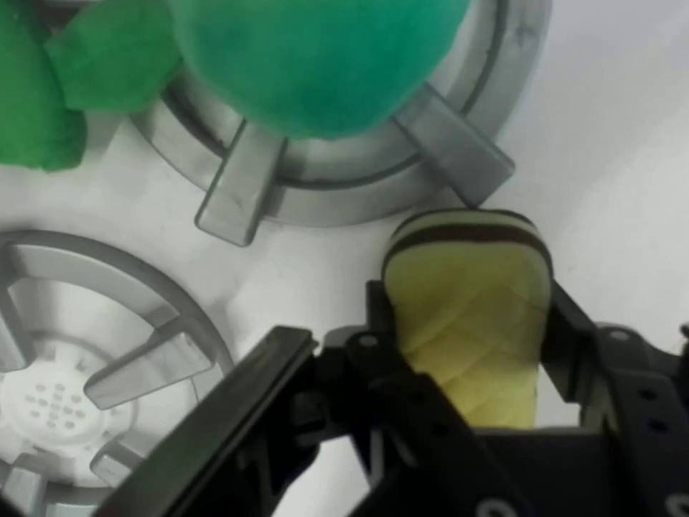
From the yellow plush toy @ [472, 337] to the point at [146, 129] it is 5 inches.
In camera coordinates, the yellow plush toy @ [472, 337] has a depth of 6 inches.
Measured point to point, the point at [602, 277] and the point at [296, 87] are 5 inches apart.
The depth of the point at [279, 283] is 7 inches.
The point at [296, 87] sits 4 inches from the camera.
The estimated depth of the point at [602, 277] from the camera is 7 inches.
